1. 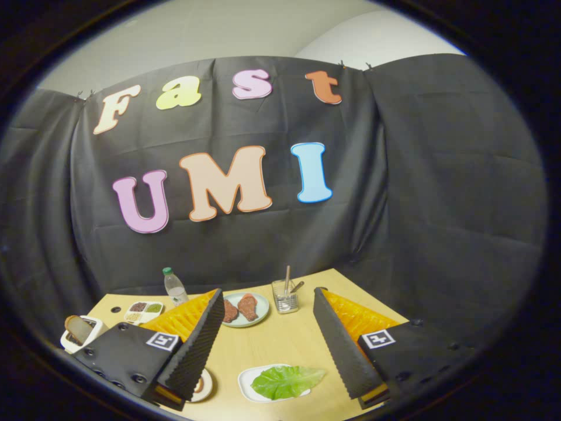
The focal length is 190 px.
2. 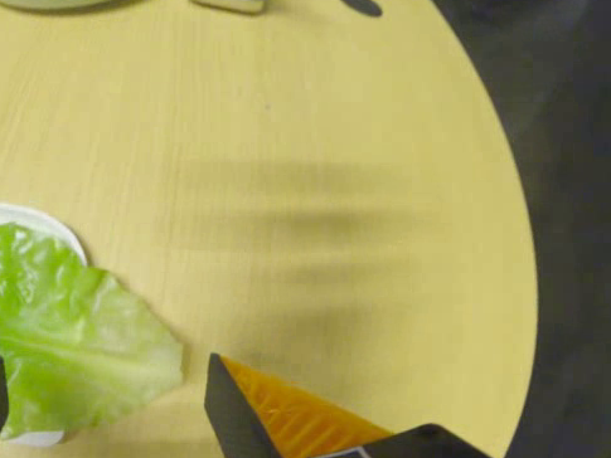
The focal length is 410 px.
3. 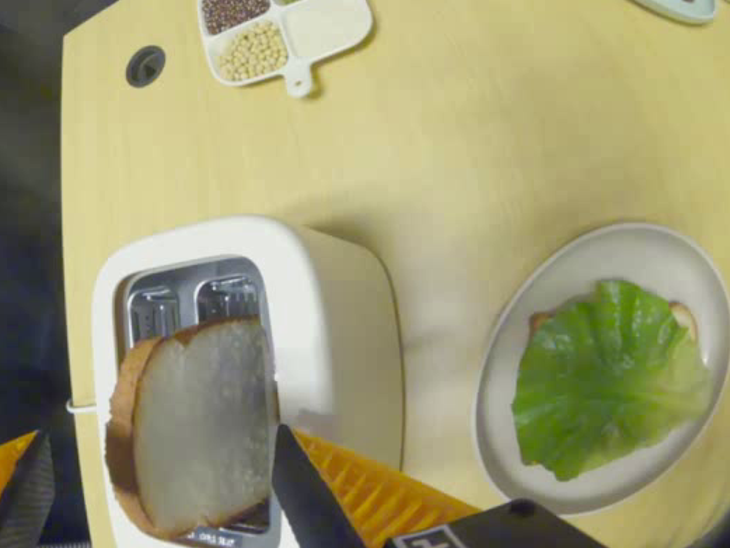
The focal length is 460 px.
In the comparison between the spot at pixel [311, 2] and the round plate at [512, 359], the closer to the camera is the round plate at [512, 359].
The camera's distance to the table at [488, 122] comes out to 31.9 centimeters.
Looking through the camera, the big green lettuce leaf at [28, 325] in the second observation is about 16.8 centimeters away.
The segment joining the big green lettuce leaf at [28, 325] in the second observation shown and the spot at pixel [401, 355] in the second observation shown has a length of 22.6 centimeters.
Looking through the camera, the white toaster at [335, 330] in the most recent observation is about 17.6 centimeters away.
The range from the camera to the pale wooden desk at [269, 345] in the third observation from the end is 40.5 centimeters.
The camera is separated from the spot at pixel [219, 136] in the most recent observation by 37.7 centimeters.
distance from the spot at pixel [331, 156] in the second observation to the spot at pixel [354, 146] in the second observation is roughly 2.5 centimeters
